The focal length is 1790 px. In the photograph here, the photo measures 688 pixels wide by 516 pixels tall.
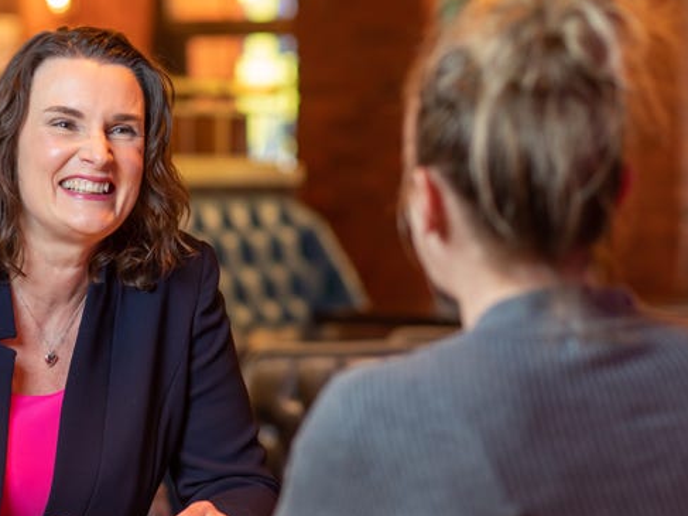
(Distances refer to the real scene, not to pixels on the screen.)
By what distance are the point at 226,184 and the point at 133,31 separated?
7231 mm

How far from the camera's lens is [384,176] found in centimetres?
1002

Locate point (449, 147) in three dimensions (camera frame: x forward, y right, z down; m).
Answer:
(1.27, 0.08, -0.08)

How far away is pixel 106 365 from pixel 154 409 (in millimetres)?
92

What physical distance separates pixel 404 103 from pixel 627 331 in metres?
0.25

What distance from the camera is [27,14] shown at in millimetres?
15254

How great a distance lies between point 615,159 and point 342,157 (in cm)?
887

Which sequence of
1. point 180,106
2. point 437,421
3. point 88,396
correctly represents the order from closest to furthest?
point 437,421 → point 88,396 → point 180,106

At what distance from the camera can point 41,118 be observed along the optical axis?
2379 mm

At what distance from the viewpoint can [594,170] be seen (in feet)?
4.14

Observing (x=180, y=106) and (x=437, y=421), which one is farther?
(x=180, y=106)

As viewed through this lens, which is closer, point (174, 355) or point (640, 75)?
point (640, 75)

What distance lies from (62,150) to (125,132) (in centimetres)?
10

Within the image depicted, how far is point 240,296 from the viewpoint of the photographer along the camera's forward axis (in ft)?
26.2

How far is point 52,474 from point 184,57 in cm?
1353

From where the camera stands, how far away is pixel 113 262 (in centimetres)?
246

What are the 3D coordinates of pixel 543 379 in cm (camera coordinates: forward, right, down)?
(123, 14, 8)

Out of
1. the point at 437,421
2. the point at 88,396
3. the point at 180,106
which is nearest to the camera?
the point at 437,421

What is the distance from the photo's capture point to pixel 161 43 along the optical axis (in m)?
15.6

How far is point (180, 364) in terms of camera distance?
96.0 inches

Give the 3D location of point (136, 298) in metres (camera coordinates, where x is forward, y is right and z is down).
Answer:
(2.44, -0.28, 0.06)

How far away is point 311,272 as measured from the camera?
8.43 meters

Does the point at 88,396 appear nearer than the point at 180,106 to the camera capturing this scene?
Yes
